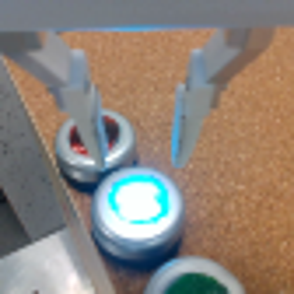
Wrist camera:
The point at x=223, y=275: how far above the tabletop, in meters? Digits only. 0.03
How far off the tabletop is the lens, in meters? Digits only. 0.26
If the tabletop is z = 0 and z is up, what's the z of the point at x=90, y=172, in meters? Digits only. 0.03
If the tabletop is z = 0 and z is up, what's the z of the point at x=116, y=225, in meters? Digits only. 0.04
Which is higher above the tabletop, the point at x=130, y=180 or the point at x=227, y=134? point at x=130, y=180
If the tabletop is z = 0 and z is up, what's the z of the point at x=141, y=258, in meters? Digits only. 0.02
